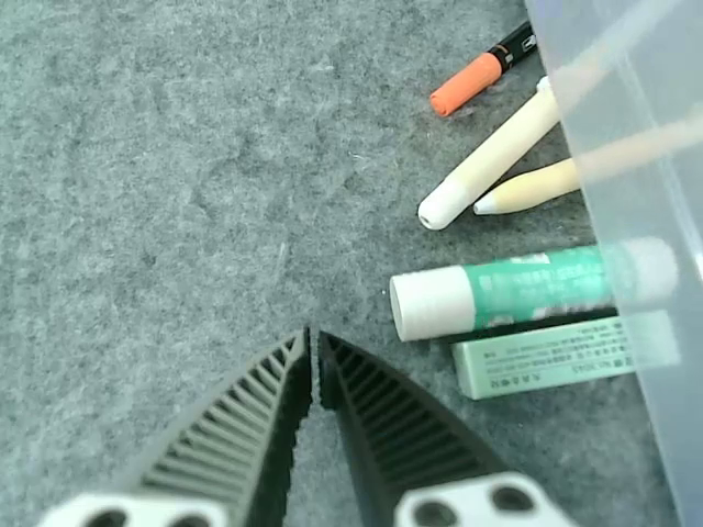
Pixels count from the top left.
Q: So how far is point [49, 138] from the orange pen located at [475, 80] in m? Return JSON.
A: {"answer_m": 0.149}
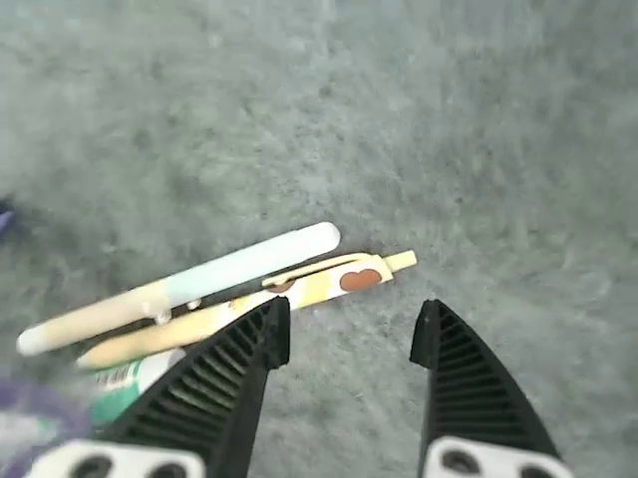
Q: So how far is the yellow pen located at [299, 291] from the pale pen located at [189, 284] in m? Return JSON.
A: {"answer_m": 0.046}
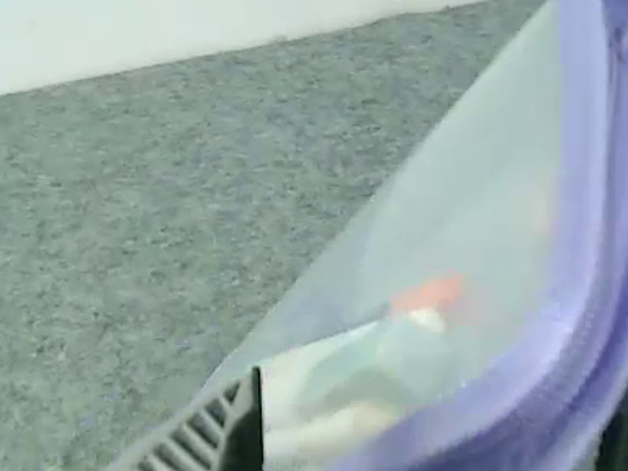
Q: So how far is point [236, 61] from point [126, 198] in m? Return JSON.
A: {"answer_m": 0.157}
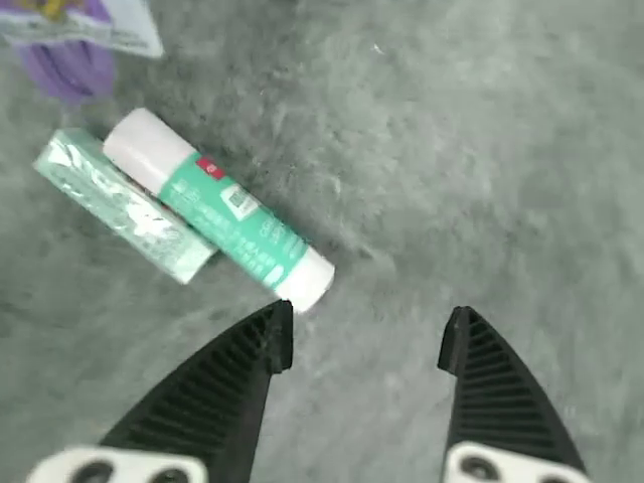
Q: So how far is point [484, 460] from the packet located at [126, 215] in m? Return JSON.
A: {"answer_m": 0.122}
